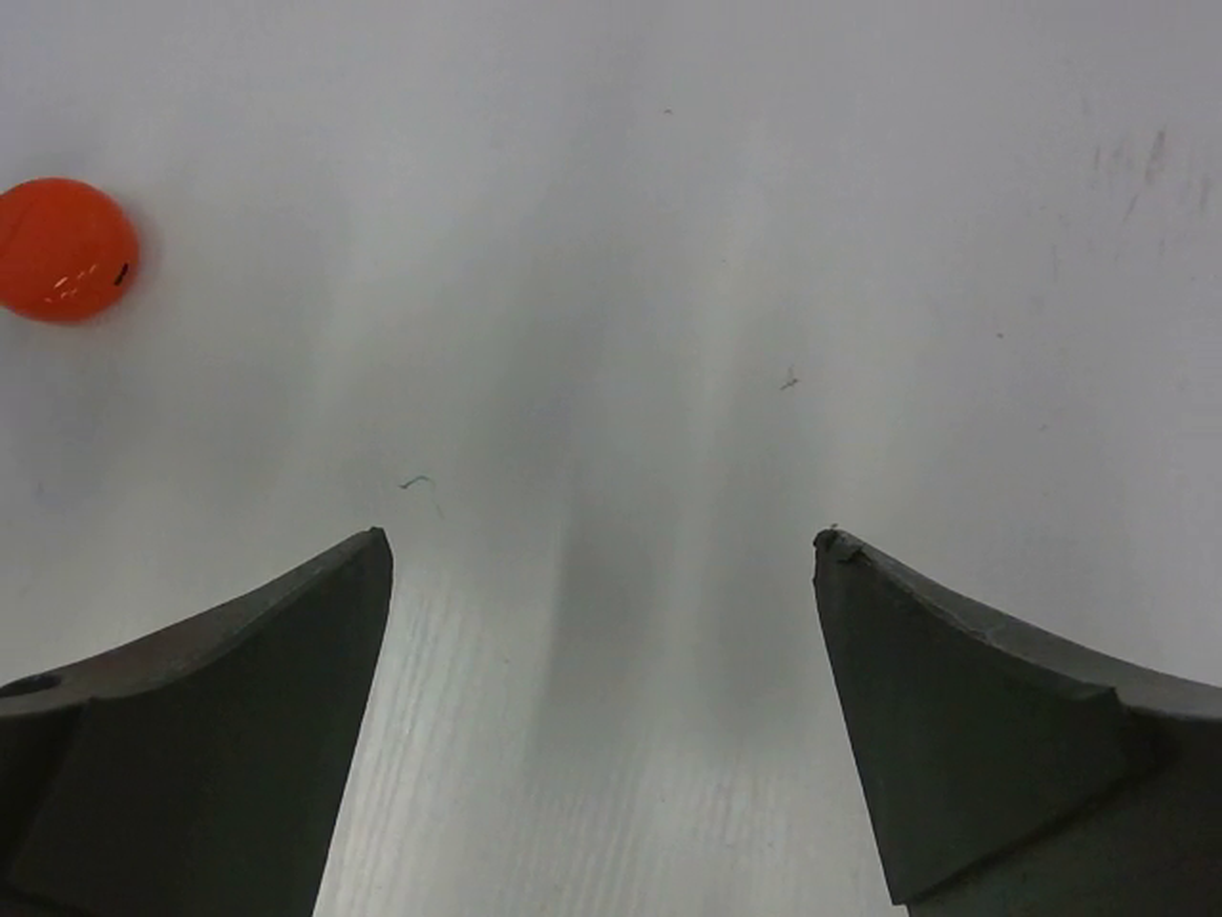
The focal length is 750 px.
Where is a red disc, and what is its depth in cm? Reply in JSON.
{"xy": [69, 249], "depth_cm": 23.6}
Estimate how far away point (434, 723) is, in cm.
22.1
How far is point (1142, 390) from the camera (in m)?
0.236
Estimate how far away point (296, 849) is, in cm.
10.4
